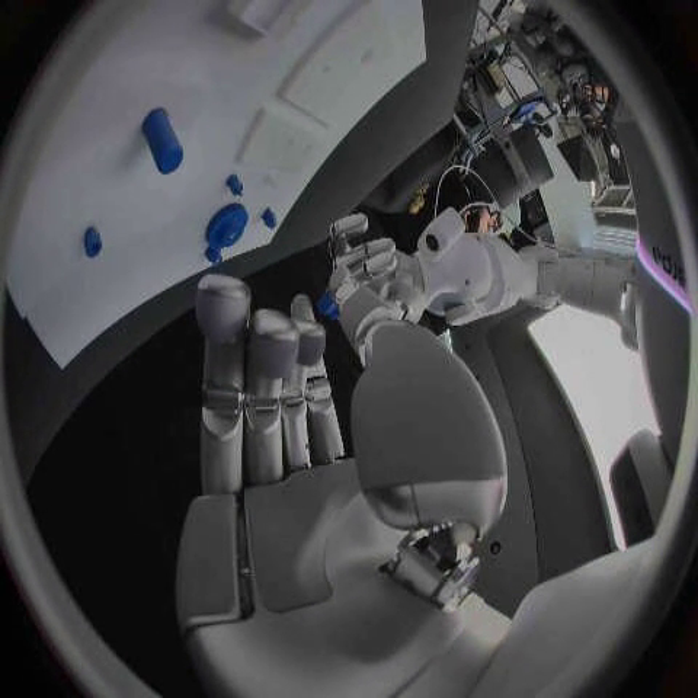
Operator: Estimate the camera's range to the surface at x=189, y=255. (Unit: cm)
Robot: around 19.2 centimeters
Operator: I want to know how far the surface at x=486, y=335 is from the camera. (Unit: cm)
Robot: around 219.6 centimeters
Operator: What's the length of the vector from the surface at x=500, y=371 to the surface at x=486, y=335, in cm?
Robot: around 61.5 centimeters
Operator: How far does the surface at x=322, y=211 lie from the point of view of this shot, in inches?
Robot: around 18.6 inches
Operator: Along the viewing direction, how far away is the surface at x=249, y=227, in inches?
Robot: around 10.4 inches
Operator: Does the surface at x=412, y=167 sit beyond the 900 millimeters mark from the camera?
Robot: yes
